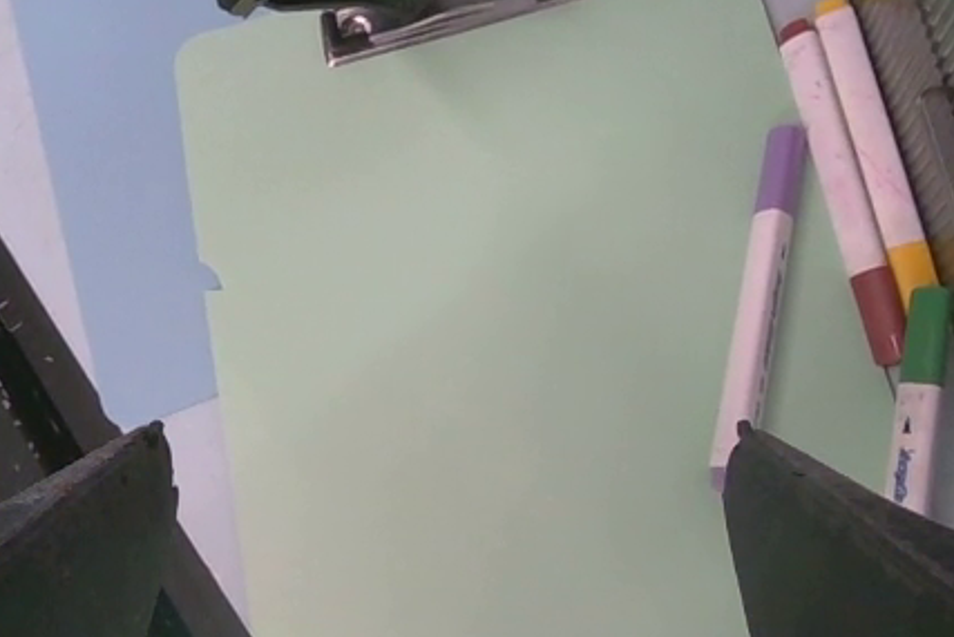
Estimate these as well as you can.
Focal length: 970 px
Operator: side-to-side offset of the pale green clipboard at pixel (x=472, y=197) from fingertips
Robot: Right by 0.7cm.
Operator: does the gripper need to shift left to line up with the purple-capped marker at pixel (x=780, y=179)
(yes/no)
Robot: No.
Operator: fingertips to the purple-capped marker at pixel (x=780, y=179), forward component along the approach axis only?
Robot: 15.9cm.
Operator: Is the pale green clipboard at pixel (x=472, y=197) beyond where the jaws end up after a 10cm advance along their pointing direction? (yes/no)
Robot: Yes.
